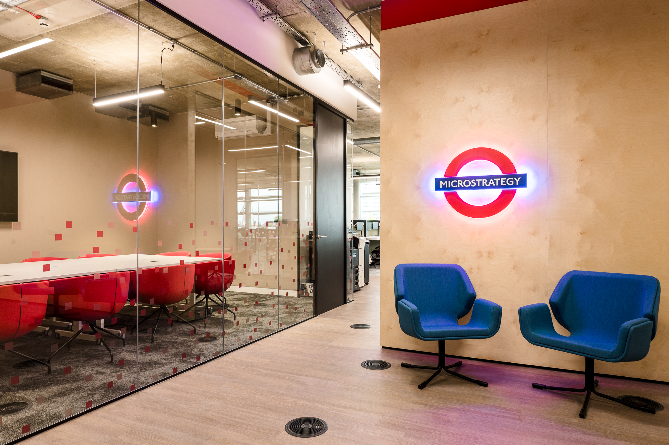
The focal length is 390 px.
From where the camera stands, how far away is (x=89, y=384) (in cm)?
291

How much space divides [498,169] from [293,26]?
3392 mm

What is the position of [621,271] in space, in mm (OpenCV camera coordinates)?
(2606, 450, 3595)

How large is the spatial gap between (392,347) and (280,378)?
4.81 feet

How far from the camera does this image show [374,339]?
4.79 metres

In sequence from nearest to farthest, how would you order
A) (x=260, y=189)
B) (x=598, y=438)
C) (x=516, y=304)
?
(x=598, y=438), (x=516, y=304), (x=260, y=189)

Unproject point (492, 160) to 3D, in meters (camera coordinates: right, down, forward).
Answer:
(1.60, -0.63, 4.02)

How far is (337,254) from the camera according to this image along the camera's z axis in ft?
21.7

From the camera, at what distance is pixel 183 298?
379cm

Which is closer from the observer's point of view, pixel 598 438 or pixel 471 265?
pixel 598 438

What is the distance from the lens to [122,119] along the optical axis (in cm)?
312

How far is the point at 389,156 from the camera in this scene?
449cm

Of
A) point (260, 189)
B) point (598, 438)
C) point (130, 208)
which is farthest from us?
point (260, 189)

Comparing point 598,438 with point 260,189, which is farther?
point 260,189

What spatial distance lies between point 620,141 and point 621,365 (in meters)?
2.03

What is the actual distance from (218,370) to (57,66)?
9.15ft

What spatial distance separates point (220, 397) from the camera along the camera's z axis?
3.14 meters

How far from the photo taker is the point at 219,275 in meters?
4.17

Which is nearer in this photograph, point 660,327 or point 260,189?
point 660,327

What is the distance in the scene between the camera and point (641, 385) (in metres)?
3.45

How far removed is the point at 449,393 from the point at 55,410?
2956 millimetres

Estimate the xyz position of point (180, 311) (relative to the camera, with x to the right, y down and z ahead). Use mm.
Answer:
(-1474, 850, 3721)

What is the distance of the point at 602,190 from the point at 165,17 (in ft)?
14.0
